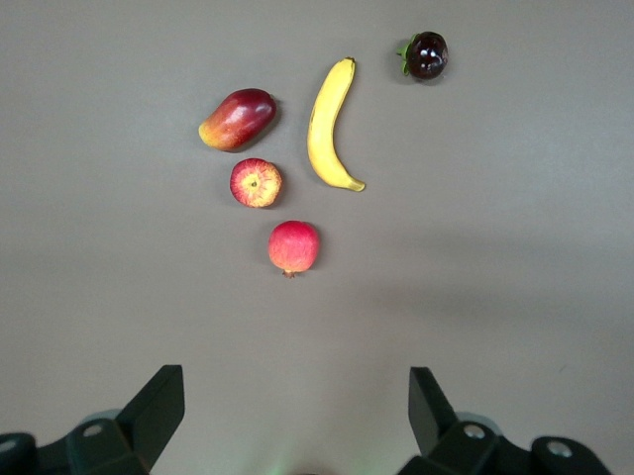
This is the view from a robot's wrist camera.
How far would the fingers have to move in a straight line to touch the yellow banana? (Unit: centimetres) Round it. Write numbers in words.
Forty-four centimetres.
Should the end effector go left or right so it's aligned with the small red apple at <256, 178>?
Left.
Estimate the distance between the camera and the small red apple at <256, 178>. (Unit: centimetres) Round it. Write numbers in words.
Fifty-five centimetres.
